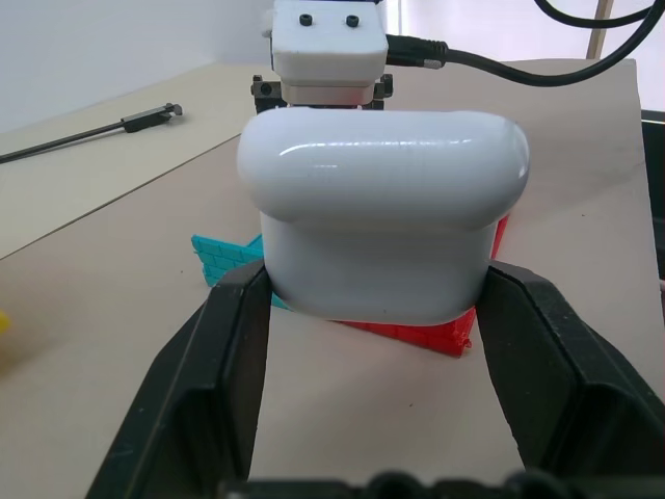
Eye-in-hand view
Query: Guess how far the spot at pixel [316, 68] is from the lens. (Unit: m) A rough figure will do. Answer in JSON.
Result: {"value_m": 0.16}
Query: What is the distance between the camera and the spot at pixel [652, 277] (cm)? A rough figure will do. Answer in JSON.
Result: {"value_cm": 19}
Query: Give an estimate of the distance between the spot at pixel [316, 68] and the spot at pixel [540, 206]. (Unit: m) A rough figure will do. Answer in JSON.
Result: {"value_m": 0.18}
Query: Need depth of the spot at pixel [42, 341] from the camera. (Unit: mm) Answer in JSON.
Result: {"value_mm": 205}
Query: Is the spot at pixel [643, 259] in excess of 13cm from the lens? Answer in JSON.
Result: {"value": true}
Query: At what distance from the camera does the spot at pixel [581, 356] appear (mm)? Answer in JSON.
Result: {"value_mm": 62}
